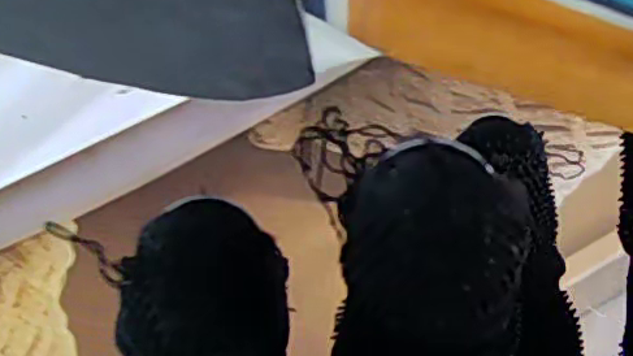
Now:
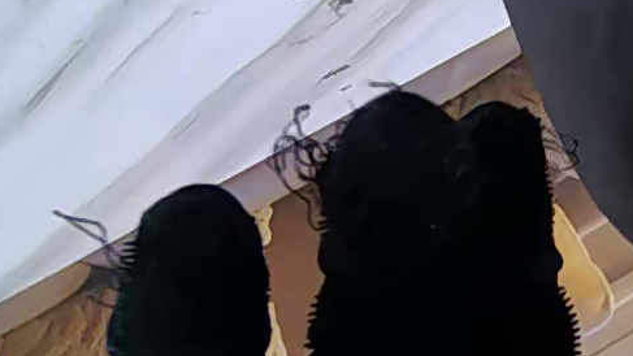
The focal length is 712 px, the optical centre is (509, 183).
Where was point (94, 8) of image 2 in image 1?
out of view
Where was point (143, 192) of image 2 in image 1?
out of view
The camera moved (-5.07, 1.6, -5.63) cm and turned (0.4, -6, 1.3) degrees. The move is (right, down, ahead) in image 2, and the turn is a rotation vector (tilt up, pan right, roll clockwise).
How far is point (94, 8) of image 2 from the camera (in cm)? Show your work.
Same point in image 1: out of view, so can't triangulate
Depth: about 22.6 cm
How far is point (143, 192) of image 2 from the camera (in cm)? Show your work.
Same point in image 1: out of view, so can't triangulate
Depth: about 38.1 cm
